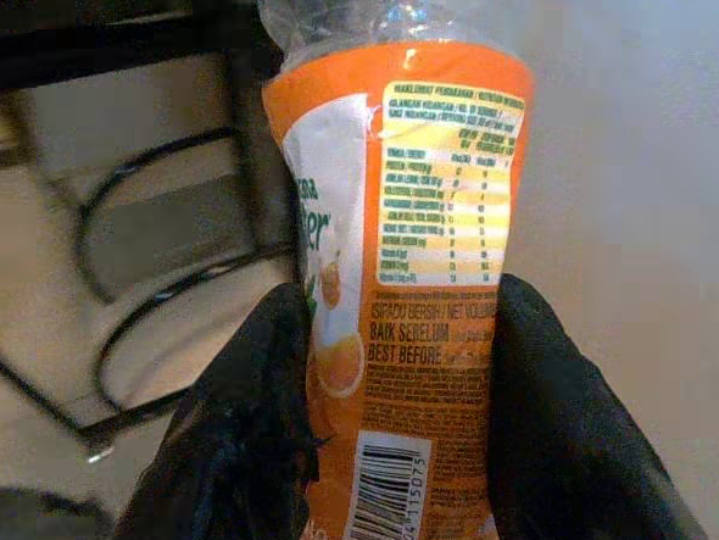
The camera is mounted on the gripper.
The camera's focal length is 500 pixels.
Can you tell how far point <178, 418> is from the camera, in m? Approx. 0.065m
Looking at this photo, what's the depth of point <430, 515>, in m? Approx. 0.077m
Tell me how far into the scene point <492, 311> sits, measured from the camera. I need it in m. Approx. 0.074m
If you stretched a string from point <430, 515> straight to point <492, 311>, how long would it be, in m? Approx. 0.033m
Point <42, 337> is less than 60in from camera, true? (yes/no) Yes
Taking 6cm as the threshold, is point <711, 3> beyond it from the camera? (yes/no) Yes
